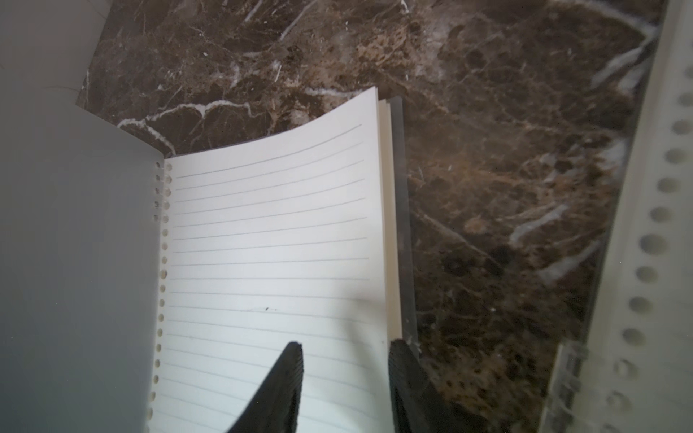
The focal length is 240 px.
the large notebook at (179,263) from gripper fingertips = 15.1 centimetres
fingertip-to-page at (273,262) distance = 7.0 centimetres
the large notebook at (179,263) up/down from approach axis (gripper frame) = down by 2.3 centimetres
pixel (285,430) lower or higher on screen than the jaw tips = lower
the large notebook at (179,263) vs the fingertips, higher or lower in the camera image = higher
